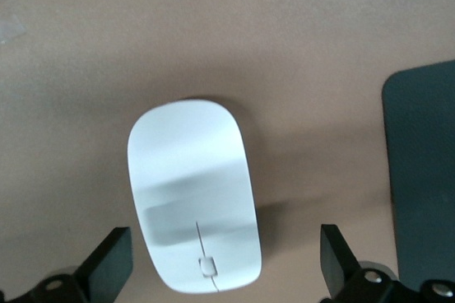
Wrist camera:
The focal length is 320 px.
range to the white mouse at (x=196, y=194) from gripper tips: 2.8 centimetres
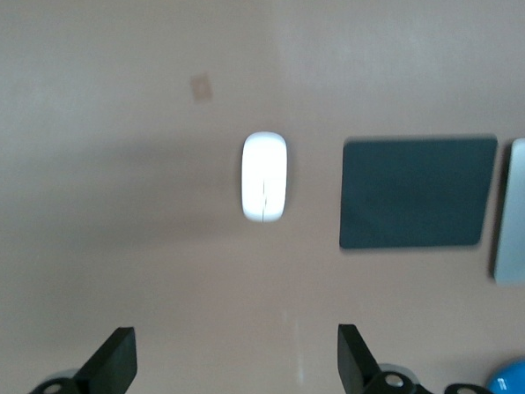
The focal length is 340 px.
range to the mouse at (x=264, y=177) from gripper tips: 29.7 centimetres
